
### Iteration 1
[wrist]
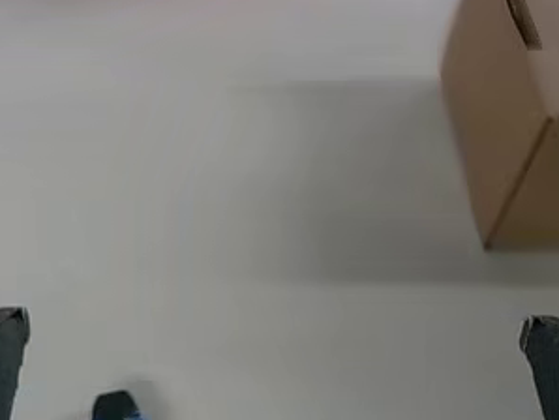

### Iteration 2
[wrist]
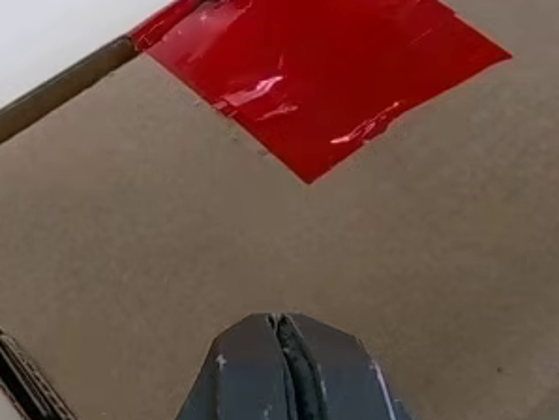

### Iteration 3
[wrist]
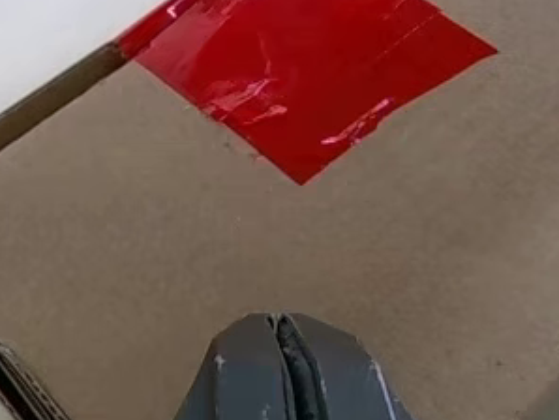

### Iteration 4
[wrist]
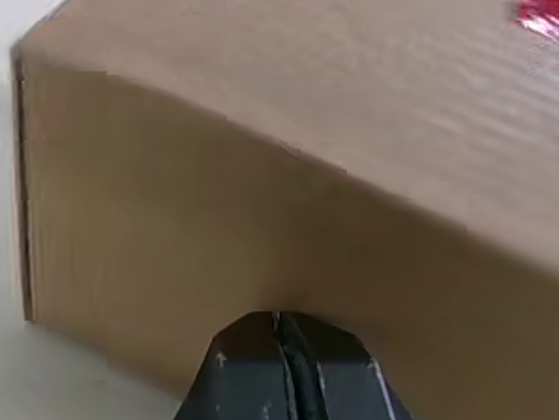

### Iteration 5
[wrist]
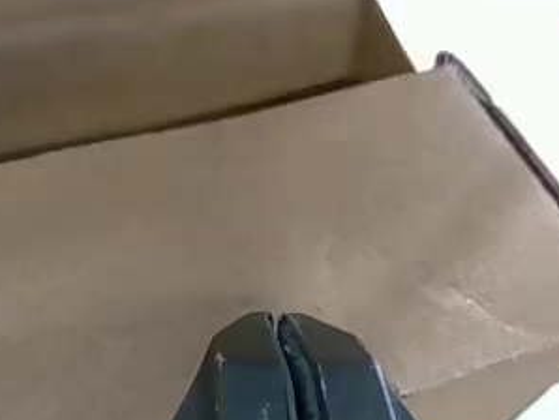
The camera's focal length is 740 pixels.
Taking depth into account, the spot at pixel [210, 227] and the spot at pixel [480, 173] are 0.05m apart.
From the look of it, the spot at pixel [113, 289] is 0.11m from the camera.
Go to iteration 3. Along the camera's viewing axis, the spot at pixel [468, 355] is 0.10m out.
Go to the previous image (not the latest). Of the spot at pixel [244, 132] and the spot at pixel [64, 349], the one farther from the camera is the spot at pixel [64, 349].
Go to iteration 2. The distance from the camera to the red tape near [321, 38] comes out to 0.14m.
